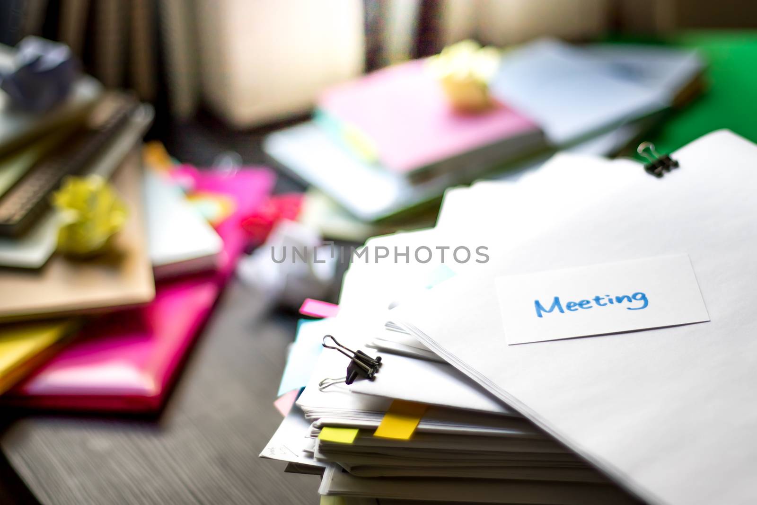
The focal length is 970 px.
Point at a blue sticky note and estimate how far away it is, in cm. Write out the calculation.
Location: (303, 354)
Opposite edges: (278, 396), (318, 319)
Apparent size = √((318 − 278)² + (396 − 319)²) = 87 px
Physical size ≈ 4.6 cm
Depth = focal length × physical size ÷ apparent size = 970 × 4.6 ÷ 87 = 51.3 cm
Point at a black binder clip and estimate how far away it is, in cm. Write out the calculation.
Location: (355, 364)
Opposite edges: (323, 346), (375, 374)
Apparent size = √((375 − 323)² + (374 − 346)²) = 59 px
Physical size ≈ 2.8 cm
Depth = focal length × physical size ÷ apparent size = 970 × 2.8 ÷ 59 = 46.0 cm
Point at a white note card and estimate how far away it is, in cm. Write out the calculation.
Location: (600, 300)
Opposite edges: (501, 310), (698, 289)
Apparent size = √((698 − 501)² + (310 − 289)²) = 198 px
Physical size ≈ 9.6 cm
Depth = focal length × physical size ÷ apparent size = 970 × 9.6 ÷ 198 = 47.0 cm
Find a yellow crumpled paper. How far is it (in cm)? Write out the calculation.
Location: (88, 215)
Opposite edges: (83, 255), (92, 175)
Apparent size = √((92 − 83)² + (255 − 175)²) = 81 px
Physical size ≈ 5.2 cm
Depth = focal length × physical size ÷ apparent size = 970 × 5.2 ÷ 81 = 62.3 cm
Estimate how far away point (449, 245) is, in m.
0.514
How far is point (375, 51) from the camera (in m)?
0.950
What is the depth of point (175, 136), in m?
0.855
